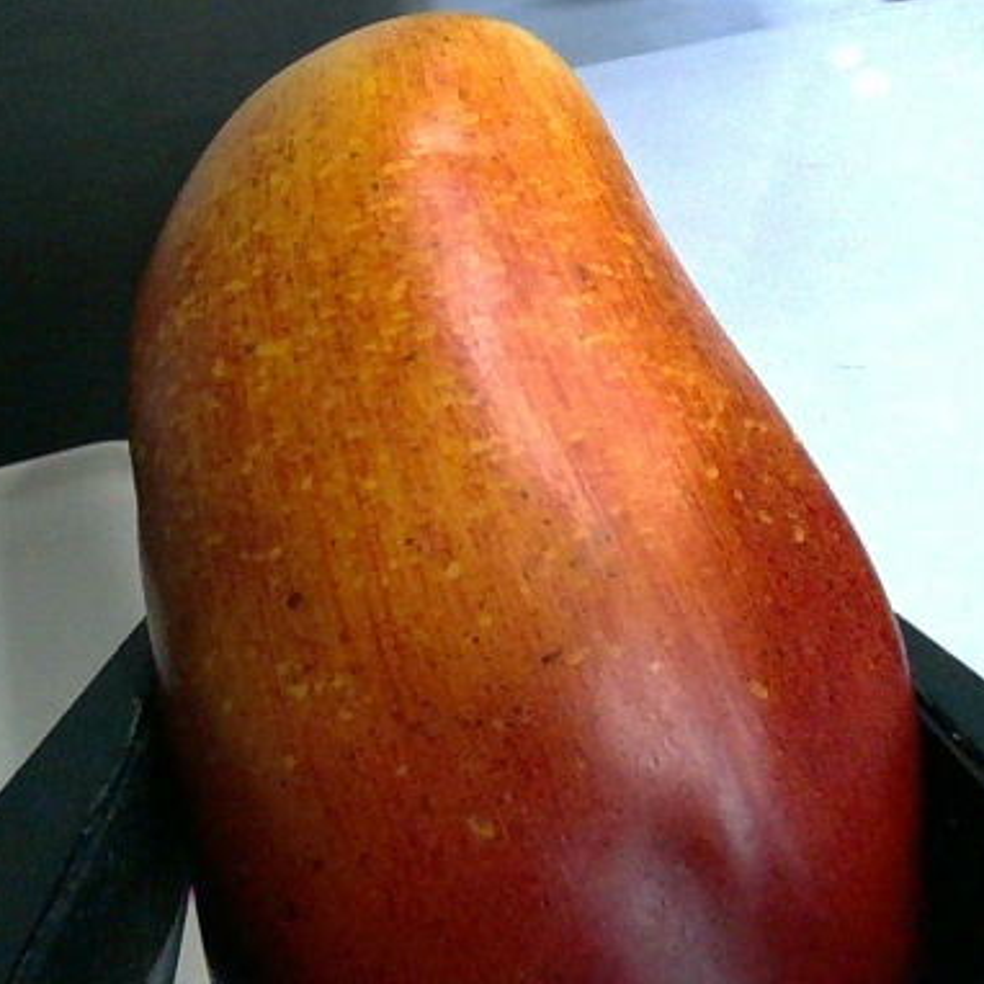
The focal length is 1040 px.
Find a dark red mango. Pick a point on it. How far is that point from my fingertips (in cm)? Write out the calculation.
Where the fingertips would meet: pixel (513, 624), depth ≈ 10.0 cm
Dark red mango: pixel (501, 573), depth ≈ 6.6 cm
Ahead = object depth - fingertip depth = 6.6 - 10.0 = -3.4 cm
Right of the fingertips ≈ -0.4 cm
Down from the fingertips ≈ -1.1 cm
Straight-line distance = sqrt(ahead^2 + right^2 + down^2) = sqrt((-3.4)^2 + (-0.4)^2 + (-1.1)^2) = 3.6 cm
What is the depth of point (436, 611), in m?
0.07
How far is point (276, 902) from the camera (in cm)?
6.7
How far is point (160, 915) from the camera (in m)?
0.08
